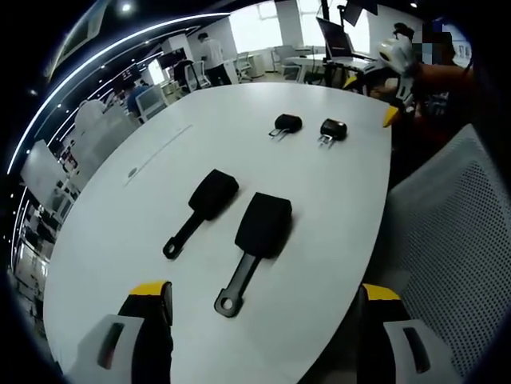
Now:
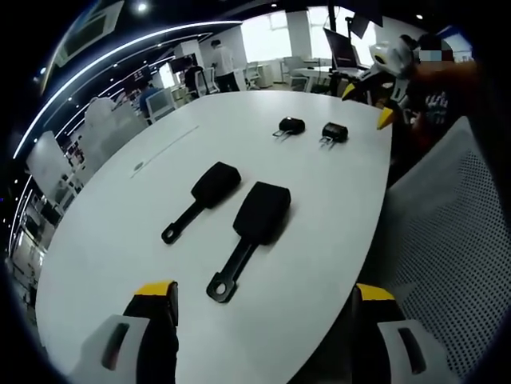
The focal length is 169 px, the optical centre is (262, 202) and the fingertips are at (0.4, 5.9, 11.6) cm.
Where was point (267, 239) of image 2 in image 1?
[270, 253]
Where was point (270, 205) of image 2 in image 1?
[271, 218]
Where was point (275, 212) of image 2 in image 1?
[276, 225]
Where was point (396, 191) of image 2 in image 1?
[398, 195]
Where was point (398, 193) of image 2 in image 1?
[399, 196]
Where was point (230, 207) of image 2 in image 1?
[229, 217]
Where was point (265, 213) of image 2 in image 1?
[267, 227]
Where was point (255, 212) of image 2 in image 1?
[256, 227]
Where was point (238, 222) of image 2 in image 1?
[239, 237]
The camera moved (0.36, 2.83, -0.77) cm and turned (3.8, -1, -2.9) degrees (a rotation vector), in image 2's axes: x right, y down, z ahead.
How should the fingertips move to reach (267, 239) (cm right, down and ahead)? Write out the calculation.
Match in image 1: (270, 253)
Lens distortion: small
Without the rotation = (270, 253) rotated by (-3.8, 1, 2.9) degrees = (270, 266)
Disparity in y = 266 - 239 = 27 px
Pixels from centre = 266 - 202 = 64 px
Depth = (focal length × move down - pixels from centre × move ahead) / disparity = (169 × 2.83 - 64 × (-0.77)) / 27 = (478.27 - (-49.28)) / 27 = 527.55 / 27 = 19.5 cm
Right of the camera = (x - centre x) × depth / focal length = (267 - 262) × 19.5 / 169 = 0.6 cm
Down from the camera = (y - centre y) × depth / focal length = (239 - 202) × 19.5 / 169 = 4.3 cm
From the fingertips = (right, down, depth) - fingertips = (0.6, 4.3, 19.5) - (0.4, 5.9, 11.6) = (0.2, -1.6, 7.9) cm
Between the fingers? no
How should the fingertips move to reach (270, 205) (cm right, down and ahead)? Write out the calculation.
Match in image 1: (271, 218)
Lens distortion: small
Without the rotation = (271, 218) rotated by (-3.8, 1, 2.9) degrees = (273, 230)
Disparity in y = 230 - 205 = 25 px
Pixels from centre = 230 - 202 = 28 px
Depth = (focal length × move down - pixels from centre × move ahead) / disparity = (169 × 2.83 - 28 × (-0.77)) / 25 = (478.27 - (-21.56)) / 25 = 499.83 / 25 = 20.0 cm
Right of the camera = (x - centre x) × depth / focal length = (270 - 262) × 20.0 / 169 = 0.9 cm
Down from the camera = (y - centre y) × depth / focal length = (205 - 202) × 20.0 / 169 = 0.4 cm
From the fingertips = (right, down, depth) - fingertips = (0.9, 0.4, 20.0) - (0.4, 5.9, 11.6) = (0.5, -5.5, 8.4) cm
Between the fingers? no
